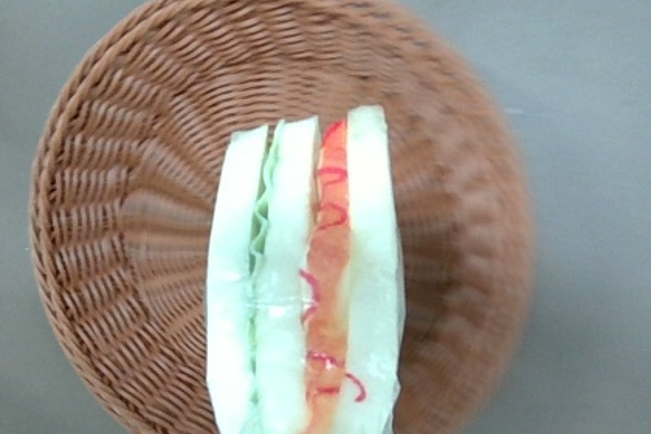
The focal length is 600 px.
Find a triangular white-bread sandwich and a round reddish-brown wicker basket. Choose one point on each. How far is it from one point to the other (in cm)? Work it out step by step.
Triangular white-bread sandwich: pixel (306, 292), depth ~ 14.9 cm
Round reddish-brown wicker basket: pixel (241, 50), depth ~ 34.9 cm
Offset across the image ~ 14.5 cm
Depth offset = 34.9 - 14.9 = 20.0 cm
Straight-line distance = sqrt(offset across the image**2 + depth offset**2) = sqrt(14.5**2 + 20.0**2) = 24.7 cm
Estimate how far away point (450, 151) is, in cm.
33.3
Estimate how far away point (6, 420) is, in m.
0.461
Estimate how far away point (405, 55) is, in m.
0.302
